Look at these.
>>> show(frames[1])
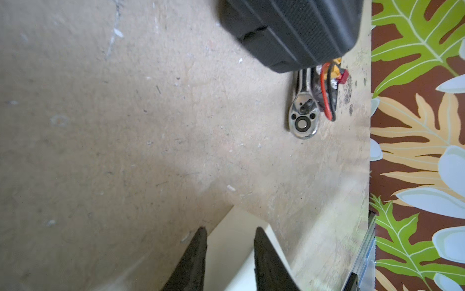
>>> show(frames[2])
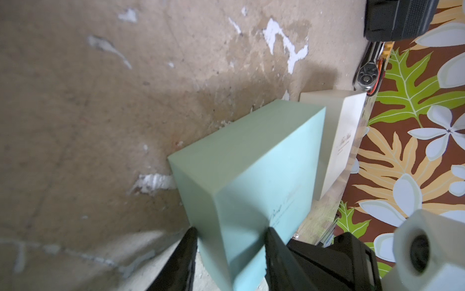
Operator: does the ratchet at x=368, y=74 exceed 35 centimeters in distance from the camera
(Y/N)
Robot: N.
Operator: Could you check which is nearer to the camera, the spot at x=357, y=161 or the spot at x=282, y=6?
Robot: The spot at x=282, y=6.
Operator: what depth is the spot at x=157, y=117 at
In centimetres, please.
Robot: 7.0 centimeters.
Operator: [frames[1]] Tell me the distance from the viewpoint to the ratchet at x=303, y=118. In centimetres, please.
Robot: 15.9 centimeters.
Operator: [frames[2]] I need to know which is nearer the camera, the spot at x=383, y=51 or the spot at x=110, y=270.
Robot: The spot at x=110, y=270.
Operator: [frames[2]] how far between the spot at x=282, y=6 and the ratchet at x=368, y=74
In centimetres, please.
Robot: 23.4 centimeters.
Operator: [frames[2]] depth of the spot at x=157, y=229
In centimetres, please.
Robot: 8.5 centimeters.
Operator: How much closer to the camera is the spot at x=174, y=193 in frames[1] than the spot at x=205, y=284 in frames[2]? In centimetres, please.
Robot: 2.8 centimeters.
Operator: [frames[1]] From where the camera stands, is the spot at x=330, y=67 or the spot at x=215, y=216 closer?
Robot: The spot at x=215, y=216.
